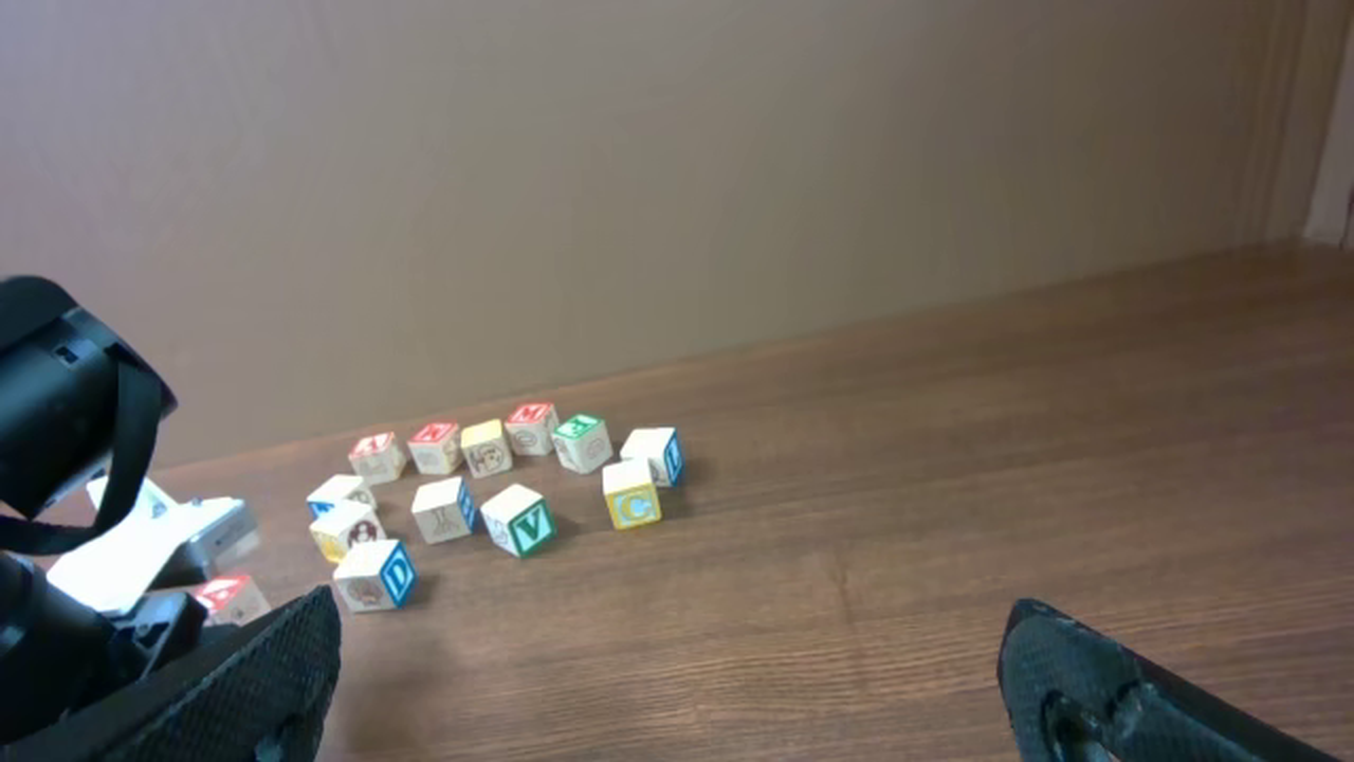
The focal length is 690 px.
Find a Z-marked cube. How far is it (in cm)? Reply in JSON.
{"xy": [373, 574], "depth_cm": 39.3}
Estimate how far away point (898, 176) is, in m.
0.56
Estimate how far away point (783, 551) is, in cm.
37.6
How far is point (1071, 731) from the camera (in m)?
0.08
